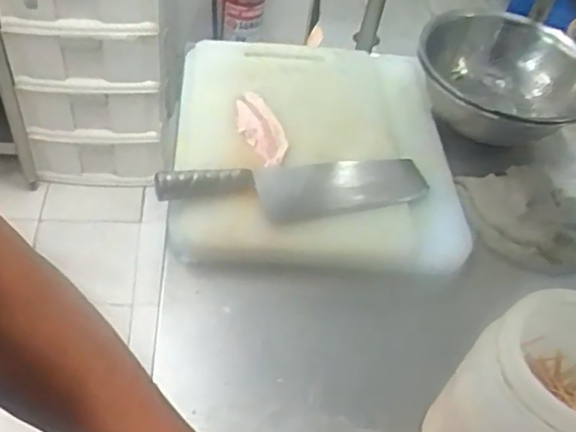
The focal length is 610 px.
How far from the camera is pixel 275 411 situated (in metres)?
0.564

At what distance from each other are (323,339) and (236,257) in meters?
0.131

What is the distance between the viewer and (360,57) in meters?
0.922

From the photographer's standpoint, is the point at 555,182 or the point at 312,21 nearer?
the point at 555,182

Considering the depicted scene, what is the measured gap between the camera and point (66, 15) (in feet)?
4.682

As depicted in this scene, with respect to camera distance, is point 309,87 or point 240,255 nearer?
point 240,255

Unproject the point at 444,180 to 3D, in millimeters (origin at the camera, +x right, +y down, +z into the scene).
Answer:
(189, -43, 777)

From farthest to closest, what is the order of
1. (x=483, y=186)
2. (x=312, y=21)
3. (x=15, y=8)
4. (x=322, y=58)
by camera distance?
(x=312, y=21) → (x=15, y=8) → (x=322, y=58) → (x=483, y=186)

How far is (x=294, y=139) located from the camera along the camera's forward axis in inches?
38.86

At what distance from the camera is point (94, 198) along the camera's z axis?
1848 millimetres

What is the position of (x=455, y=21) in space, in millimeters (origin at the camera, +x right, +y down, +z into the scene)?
(231, -270, 897)

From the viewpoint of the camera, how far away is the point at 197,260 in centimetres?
66.5

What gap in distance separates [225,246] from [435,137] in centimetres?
42.1

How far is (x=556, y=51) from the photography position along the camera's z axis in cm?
87.2

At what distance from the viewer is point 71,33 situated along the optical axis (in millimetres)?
1489

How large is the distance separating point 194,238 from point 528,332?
1.120ft

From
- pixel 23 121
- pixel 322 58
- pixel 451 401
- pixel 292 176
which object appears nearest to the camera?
pixel 451 401

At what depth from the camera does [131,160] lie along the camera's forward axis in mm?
1783

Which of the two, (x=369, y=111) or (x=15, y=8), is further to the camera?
(x=15, y=8)

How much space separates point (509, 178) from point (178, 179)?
1.374 ft

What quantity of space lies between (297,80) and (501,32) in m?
0.285

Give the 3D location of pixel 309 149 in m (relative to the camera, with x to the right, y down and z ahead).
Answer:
(0.033, -0.106, 0.996)

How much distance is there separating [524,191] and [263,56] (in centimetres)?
40.0
